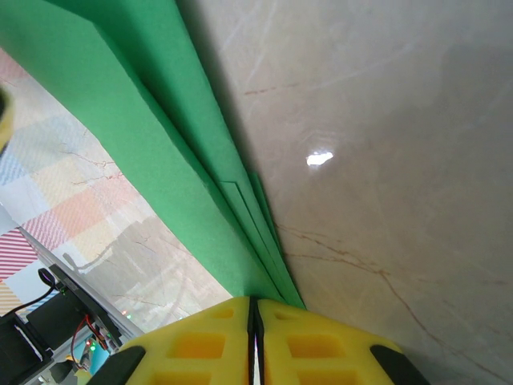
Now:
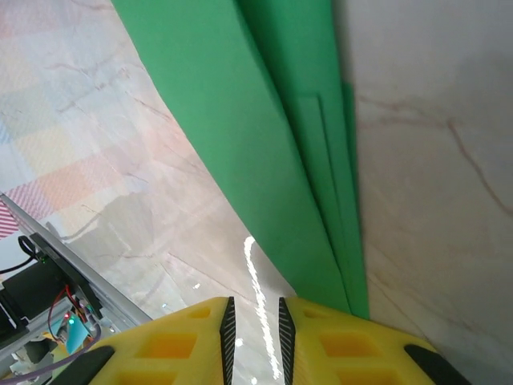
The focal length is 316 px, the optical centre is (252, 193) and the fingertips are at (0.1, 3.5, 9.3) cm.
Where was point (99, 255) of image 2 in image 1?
[113, 286]
